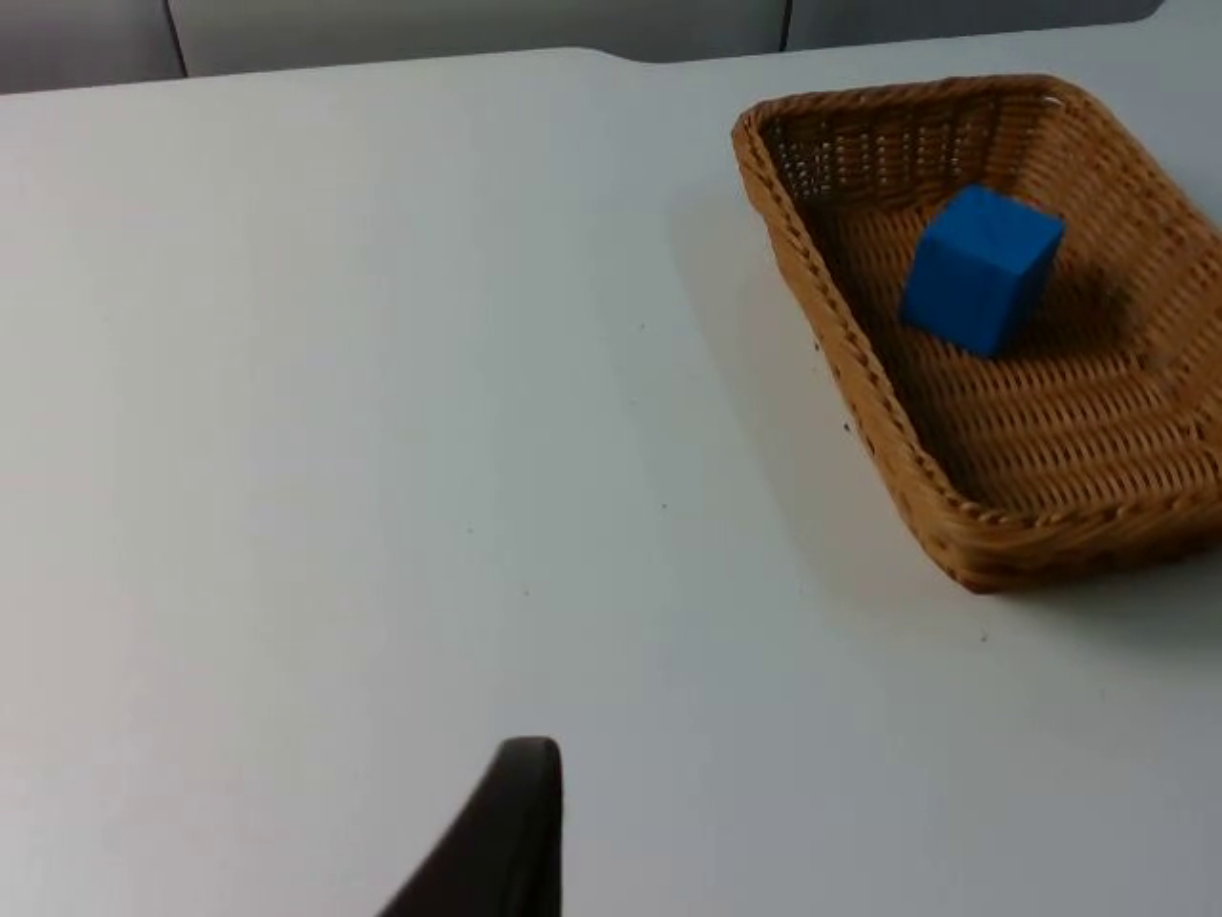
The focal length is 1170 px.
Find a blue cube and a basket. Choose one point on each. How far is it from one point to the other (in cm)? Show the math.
Blue cube: at (982, 266), depth ~ 53.5 cm
Basket: at (1058, 459), depth ~ 52.6 cm
Gap in the image plane ~ 9.3 cm
Depth gap = 53.5 - 52.6 = 0.9 cm
Straight-line distance = sqrt(gap in the image plane**2 + depth gap**2) = sqrt(9.3**2 + 0.9**2) = 9.3 cm
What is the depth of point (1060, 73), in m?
0.761
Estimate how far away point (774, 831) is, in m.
0.416
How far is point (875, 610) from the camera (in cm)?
47.9
